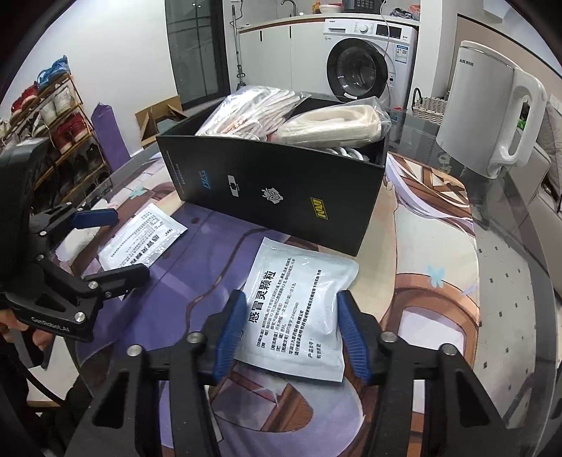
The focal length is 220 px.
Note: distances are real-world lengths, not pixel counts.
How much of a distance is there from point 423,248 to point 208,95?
246.3cm

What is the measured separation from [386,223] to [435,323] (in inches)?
3.66

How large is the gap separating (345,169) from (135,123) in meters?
1.582

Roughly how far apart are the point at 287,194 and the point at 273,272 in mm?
51

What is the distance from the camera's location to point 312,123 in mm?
137

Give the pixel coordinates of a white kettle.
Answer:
(488, 116)

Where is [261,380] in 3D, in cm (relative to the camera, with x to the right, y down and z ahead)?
(-1.6, 7.5, 10.0)

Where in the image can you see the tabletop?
(509, 281)

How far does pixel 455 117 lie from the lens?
236 millimetres

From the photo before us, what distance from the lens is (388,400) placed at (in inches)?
1.76

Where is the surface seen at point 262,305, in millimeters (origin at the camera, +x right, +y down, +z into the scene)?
(-17, 37, 125)

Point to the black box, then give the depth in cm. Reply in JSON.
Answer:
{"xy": [281, 197], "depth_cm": 13.7}

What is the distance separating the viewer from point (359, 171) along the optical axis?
100 mm

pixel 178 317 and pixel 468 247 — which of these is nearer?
pixel 178 317

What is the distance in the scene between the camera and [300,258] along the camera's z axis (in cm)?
14.6

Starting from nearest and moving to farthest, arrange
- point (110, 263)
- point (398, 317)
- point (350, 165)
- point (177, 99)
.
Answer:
point (350, 165) → point (398, 317) → point (110, 263) → point (177, 99)

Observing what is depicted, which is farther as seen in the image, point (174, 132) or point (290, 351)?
point (174, 132)

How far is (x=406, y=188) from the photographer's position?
20.2 cm

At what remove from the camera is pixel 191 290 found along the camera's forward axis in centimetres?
13.5

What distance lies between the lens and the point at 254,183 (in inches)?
5.41
